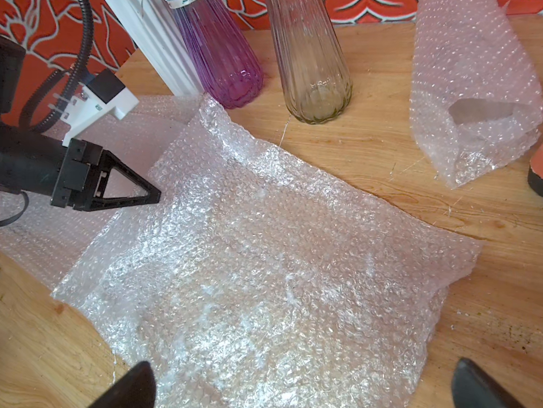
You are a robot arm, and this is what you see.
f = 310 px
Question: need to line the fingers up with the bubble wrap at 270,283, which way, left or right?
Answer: left

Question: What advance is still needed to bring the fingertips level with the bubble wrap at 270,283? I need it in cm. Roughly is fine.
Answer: 21

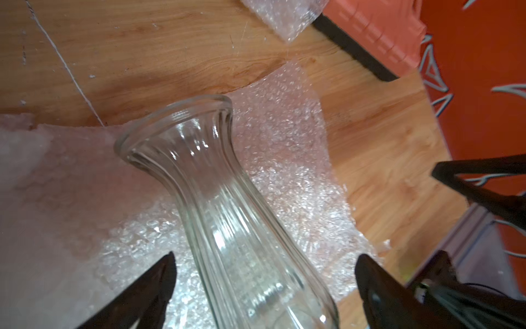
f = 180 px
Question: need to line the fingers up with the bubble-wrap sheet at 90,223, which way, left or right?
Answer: left

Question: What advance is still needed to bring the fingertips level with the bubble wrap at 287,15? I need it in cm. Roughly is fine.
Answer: 21

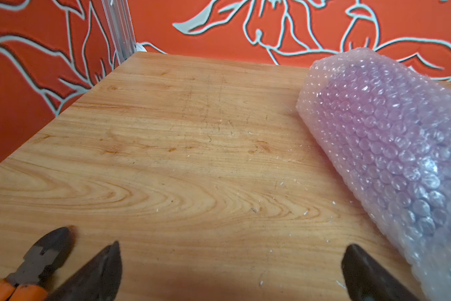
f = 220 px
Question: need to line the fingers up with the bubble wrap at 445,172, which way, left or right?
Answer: right

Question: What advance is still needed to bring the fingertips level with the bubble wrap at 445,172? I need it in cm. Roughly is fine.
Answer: 6

